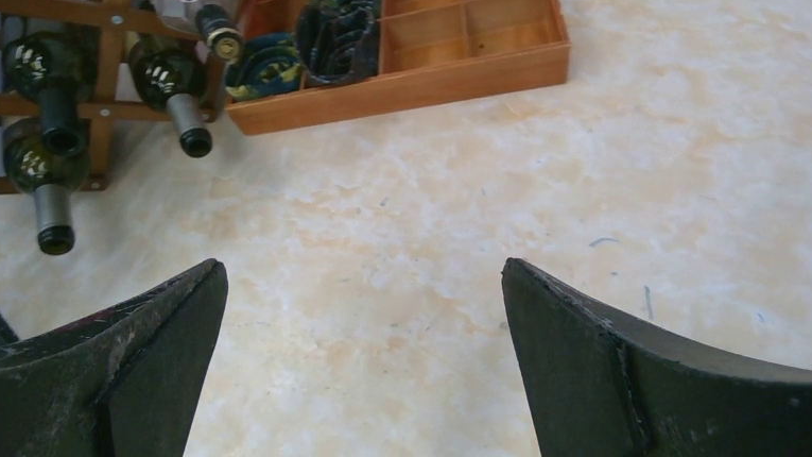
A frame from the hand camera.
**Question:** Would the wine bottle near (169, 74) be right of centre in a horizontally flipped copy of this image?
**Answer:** yes

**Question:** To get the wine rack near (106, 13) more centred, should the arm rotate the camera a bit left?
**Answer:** yes

